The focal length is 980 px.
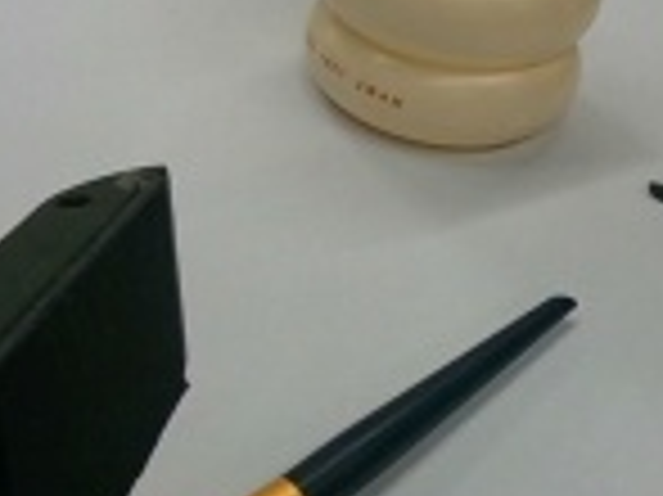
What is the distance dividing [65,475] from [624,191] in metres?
0.282

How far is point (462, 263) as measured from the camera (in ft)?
0.959

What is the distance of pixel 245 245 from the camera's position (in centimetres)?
29.0

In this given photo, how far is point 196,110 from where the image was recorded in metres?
0.342

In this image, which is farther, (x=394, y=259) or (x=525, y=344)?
(x=394, y=259)

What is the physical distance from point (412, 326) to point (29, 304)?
0.201 metres

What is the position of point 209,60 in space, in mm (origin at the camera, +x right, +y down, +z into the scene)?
(-44, -71, 371)

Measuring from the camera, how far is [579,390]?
25.6cm

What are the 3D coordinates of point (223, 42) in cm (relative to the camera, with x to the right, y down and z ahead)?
(-4.1, -8.0, 38.2)

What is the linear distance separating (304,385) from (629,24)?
0.273m

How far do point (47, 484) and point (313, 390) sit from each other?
17.6cm

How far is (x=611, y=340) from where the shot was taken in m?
0.272

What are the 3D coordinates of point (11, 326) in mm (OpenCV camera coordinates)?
(-22, 5, 72)

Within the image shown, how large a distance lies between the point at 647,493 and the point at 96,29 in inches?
10.34

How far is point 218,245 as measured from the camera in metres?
0.289

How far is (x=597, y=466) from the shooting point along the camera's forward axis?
0.238 meters

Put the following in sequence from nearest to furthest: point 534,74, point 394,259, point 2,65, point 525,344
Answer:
point 525,344
point 394,259
point 534,74
point 2,65

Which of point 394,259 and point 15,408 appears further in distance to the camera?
point 394,259

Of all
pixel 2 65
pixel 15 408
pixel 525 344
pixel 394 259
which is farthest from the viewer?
pixel 2 65

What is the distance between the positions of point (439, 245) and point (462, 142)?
48 mm

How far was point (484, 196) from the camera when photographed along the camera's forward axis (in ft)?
1.048

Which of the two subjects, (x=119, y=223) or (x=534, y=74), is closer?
(x=119, y=223)

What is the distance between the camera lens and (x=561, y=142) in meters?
0.351
